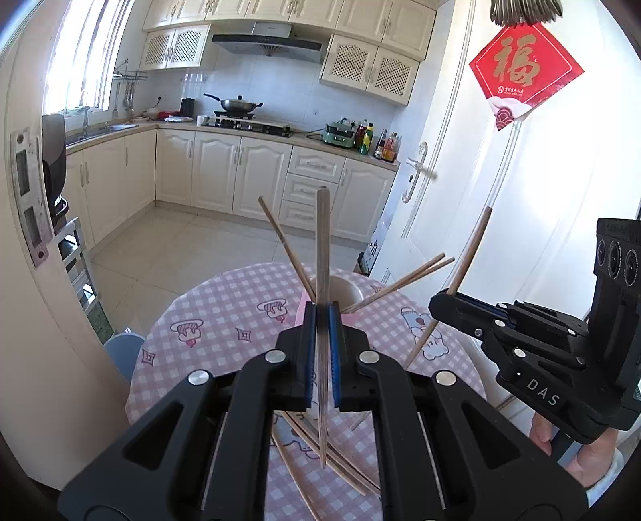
Estimate how far from the lens the surface at column 407, row 156 is. Round it.
1.6 m.
Determine whether the surface at column 319, row 87 or the surface at column 246, row 317 is closer to the camera.
The surface at column 246, row 317.
Please tell me the depth of the surface at column 285, row 94 as seen from the camera. Round it.
1.9 m.
depth of the surface at column 157, row 91
Round it.
1.8 m.
At what distance from the camera does the surface at column 204, row 87 appear? Round it.
1.8 m.
